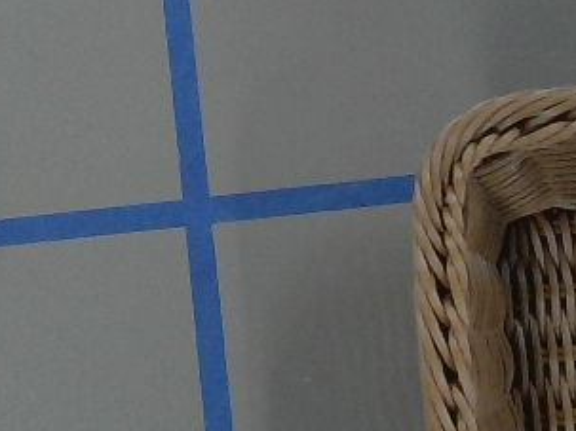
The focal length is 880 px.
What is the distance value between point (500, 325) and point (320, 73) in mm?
113

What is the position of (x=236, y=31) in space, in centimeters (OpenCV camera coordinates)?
(-2.0, -7.1, 33.6)

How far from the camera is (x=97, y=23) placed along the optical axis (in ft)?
1.103

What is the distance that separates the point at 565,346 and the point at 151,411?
150 millimetres

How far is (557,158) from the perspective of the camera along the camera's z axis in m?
0.282

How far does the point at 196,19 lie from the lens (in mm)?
336

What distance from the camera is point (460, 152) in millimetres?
267

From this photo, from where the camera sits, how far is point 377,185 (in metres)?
0.333

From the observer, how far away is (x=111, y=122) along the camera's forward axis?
13.19 inches

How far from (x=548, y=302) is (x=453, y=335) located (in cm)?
7.0

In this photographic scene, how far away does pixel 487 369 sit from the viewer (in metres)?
0.298

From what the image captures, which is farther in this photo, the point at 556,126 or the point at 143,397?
the point at 143,397

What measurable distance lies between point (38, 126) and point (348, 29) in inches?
4.92

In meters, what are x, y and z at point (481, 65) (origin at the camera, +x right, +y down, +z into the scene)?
(0.074, -0.057, 0.335)

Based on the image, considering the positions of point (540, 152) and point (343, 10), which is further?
point (343, 10)

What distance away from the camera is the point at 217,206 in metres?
0.334

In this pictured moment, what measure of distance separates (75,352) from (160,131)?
0.291ft

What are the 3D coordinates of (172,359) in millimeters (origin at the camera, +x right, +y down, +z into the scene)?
(-43, 53, 332)

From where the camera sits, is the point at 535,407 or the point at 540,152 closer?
the point at 540,152

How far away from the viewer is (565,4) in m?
0.335

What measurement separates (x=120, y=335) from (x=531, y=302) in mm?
150
